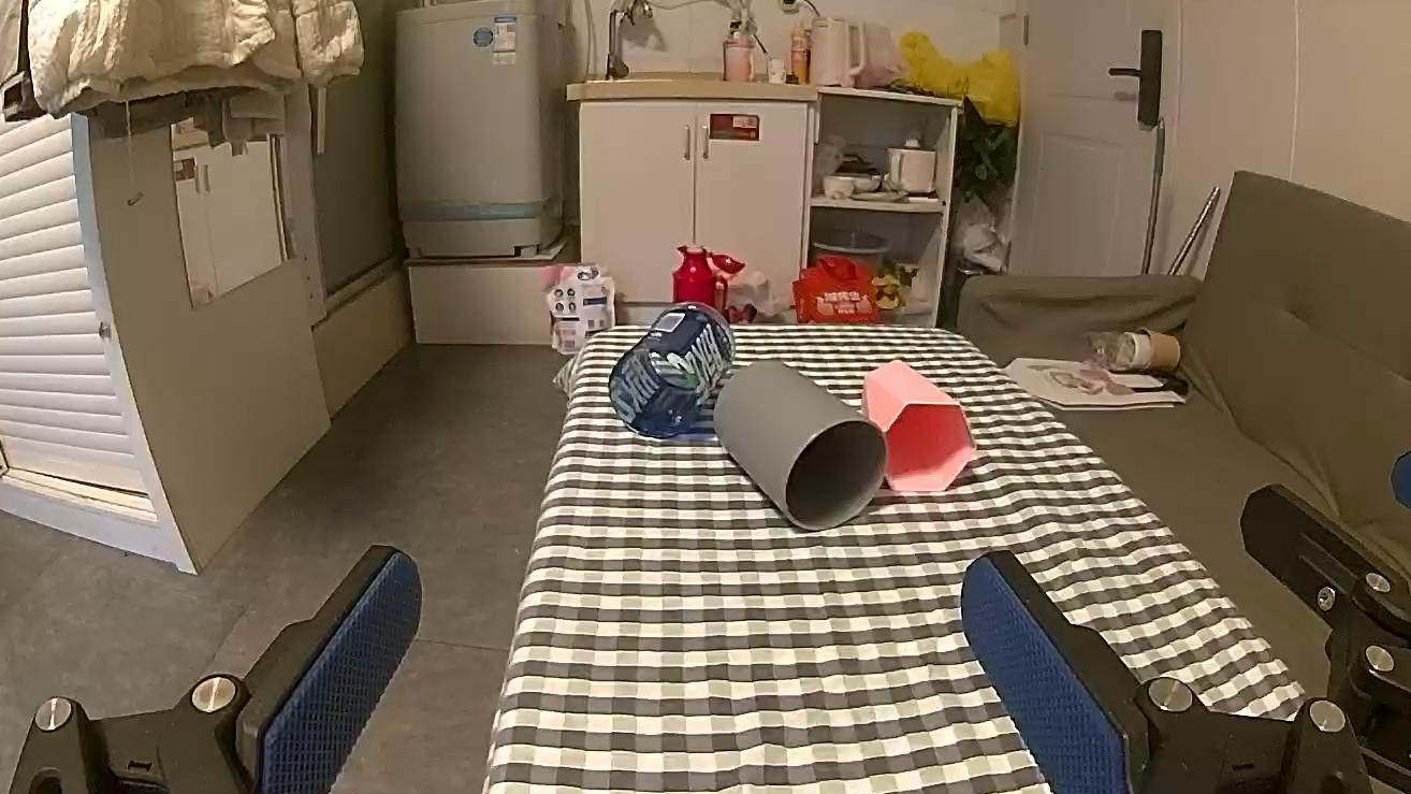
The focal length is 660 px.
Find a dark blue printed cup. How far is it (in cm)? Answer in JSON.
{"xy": [671, 373], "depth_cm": 44.8}
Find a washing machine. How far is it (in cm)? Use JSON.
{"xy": [477, 135], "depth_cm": 178.7}
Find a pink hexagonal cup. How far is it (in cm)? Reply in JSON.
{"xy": [918, 431], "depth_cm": 40.2}
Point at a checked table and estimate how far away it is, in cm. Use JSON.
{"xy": [766, 705], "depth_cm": 24.9}
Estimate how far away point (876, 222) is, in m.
2.133
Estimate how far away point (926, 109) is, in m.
1.990
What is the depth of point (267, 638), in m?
0.832
